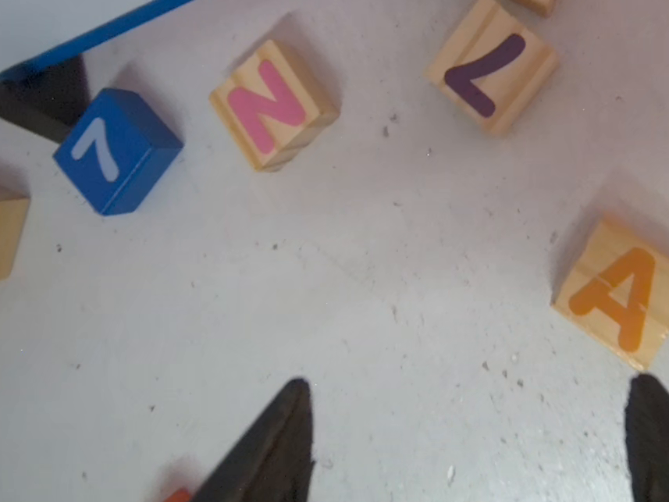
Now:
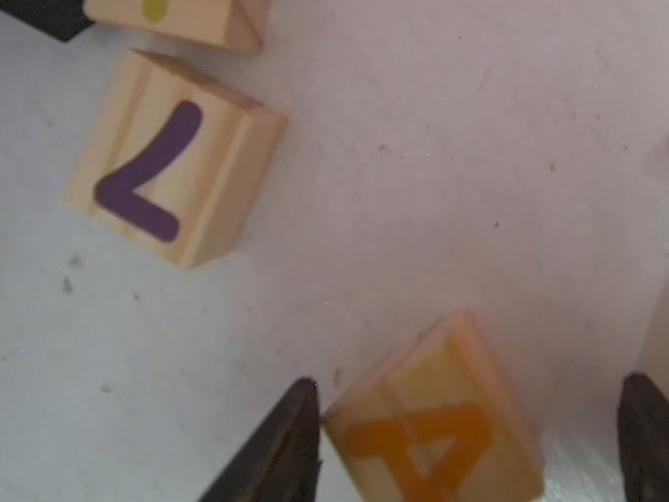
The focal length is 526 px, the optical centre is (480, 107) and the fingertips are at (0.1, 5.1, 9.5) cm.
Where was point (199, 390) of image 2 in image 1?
[458, 221]
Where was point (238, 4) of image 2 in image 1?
out of view
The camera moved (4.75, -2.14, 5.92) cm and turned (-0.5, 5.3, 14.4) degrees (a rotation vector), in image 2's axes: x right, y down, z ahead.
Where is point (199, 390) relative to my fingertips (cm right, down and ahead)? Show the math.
In image 1: (458, 221)
Lens distortion: small
Without the rotation = (458, 221) rotated by (0.5, -5.3, -14.4) degrees = (438, 225)
Disparity in x = 438 − 199 = 239 px
Pixels from centre = 438 − 480 = -42 px
Depth = (focal length × move right − pixels from centre × move ahead) / disparity = (526 × 4.75 − (-42) × 5.92) / 239 = (2498.5 − (-248.64)) / 239 = 2747.14 / 239 = 11.5 cm
Right of the camera ≈ -6.2 cm
Down from the camera ≈ 5.8 cm
From the fingertips = (right, down, depth) − fingertips = (-6.2, 5.8, 11.5) − (0.1, 5.1, 9.5) = (-6.3, 0.7, 2.0) cm
Between the fingers? no
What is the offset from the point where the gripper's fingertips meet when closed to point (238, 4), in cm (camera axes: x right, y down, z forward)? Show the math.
In image 1: out of view, so can't triangulate
Depth by eye ≈ 10.5 cm
Right of the camera ≈ -4.8 cm
Down from the camera ≈ -1.9 cm
From the fingertips = (right, down, depth) − fingertips = (-4.8, -1.9, 10.5) − (0.1, 5.1, 9.5) = (-4.9, -7.0, 1.0) cm
Between the fingers? no
